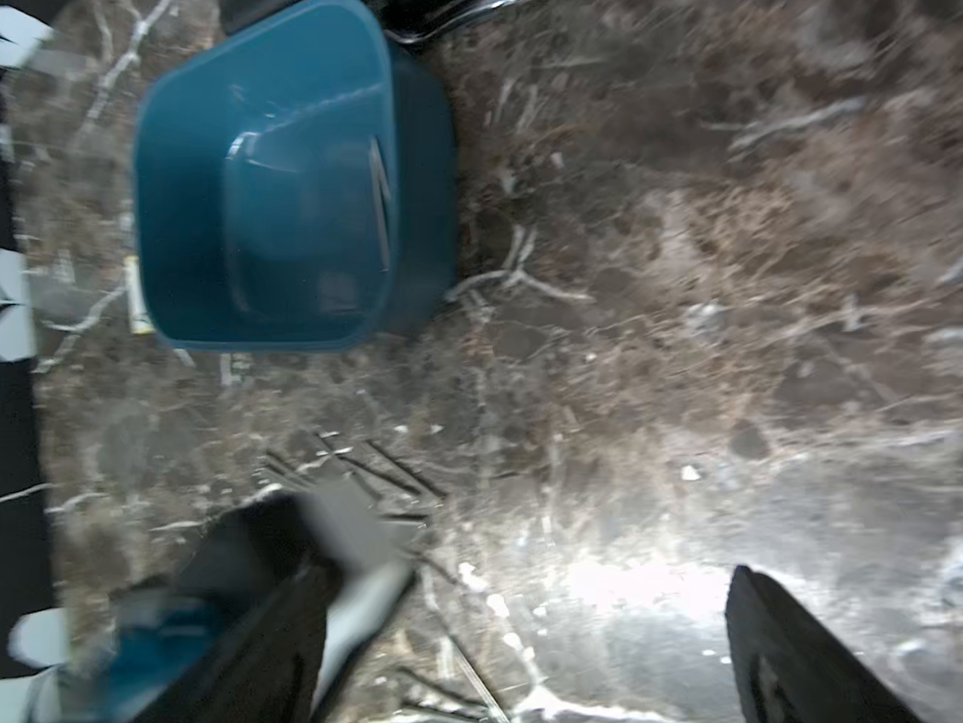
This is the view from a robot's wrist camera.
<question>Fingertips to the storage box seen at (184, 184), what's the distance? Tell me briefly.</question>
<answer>That's about 39 centimeters.</answer>
